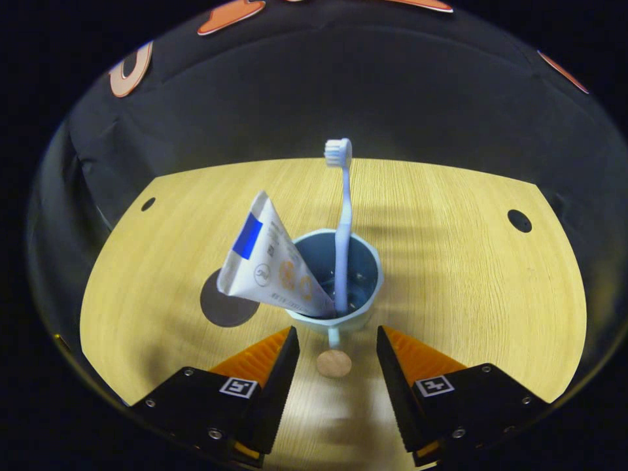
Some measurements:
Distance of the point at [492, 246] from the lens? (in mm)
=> 213
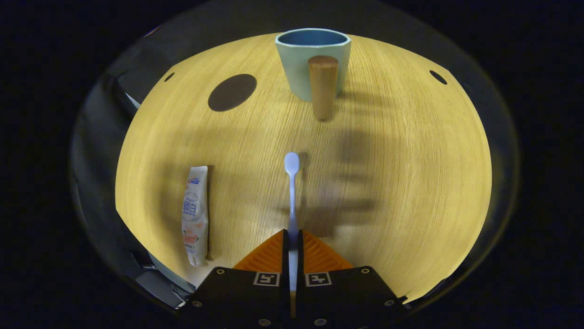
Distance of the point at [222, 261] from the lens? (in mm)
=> 145
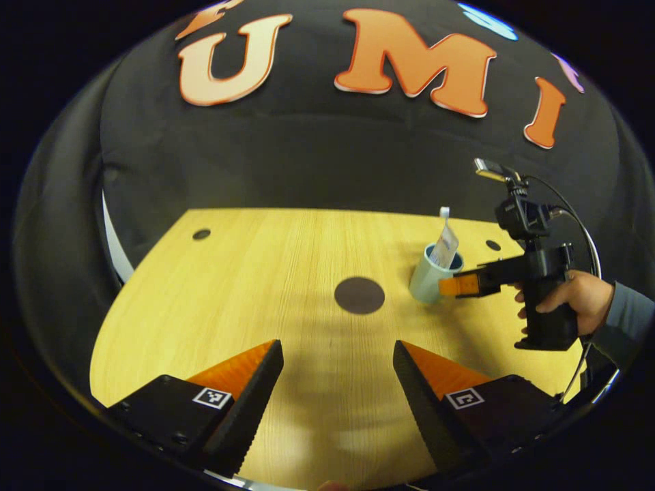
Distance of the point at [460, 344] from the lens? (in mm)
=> 283
